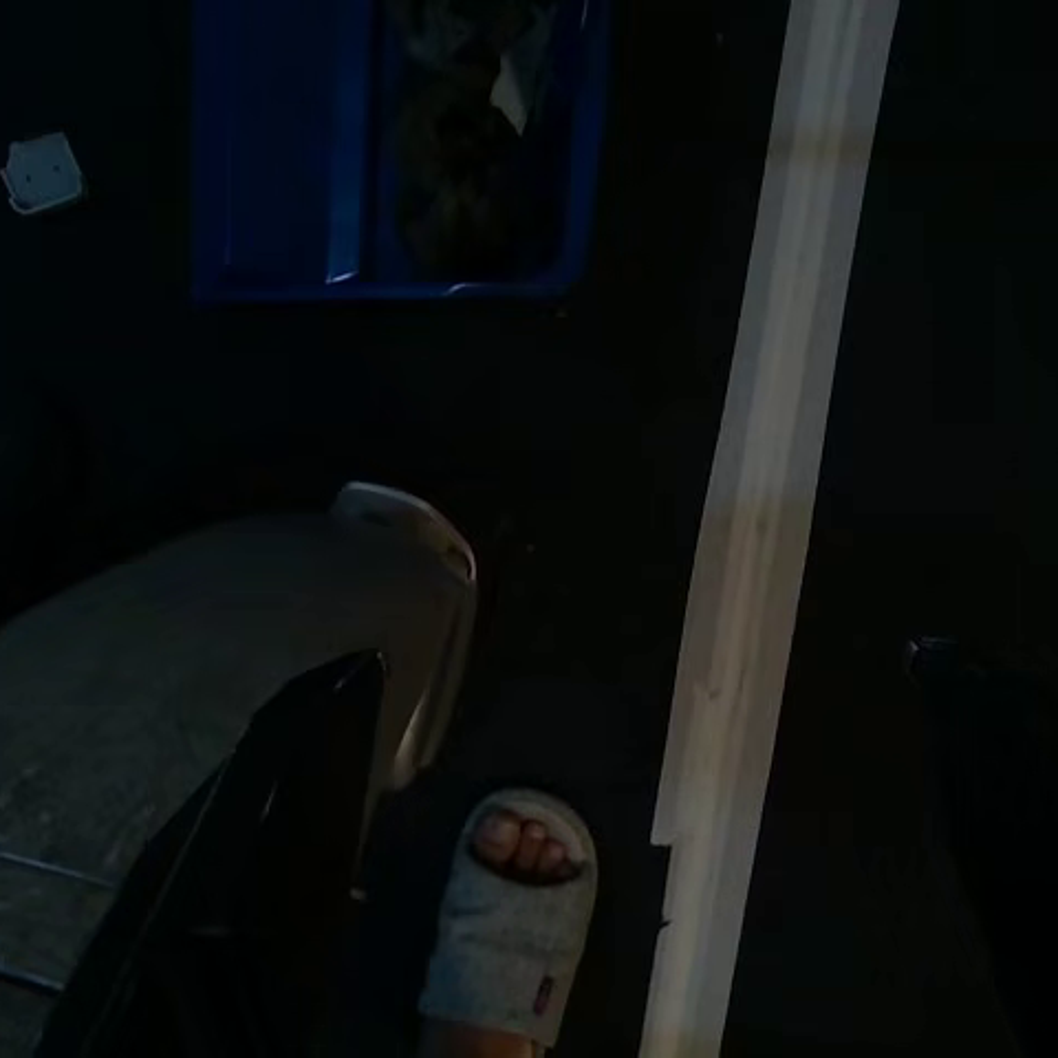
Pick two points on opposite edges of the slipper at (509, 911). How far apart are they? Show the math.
Real size ≈ 9.6 cm
Opposite edges: (447, 895), (585, 931)
Size in the image = sqrt((585 - 447)^2 + (931 - 895)^2) = 143 px
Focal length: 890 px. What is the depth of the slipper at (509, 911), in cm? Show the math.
Depth = focal length * real size / size in the image = 890 * 9.6 / 143 = 59.7 cm
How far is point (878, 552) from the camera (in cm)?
58.4
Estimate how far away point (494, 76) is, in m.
0.496
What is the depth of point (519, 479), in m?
0.566
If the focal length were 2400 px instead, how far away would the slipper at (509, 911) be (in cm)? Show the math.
Depth = focal length * real size / size in the image = 2400 * 9.6 / 143 = 161.1 cm
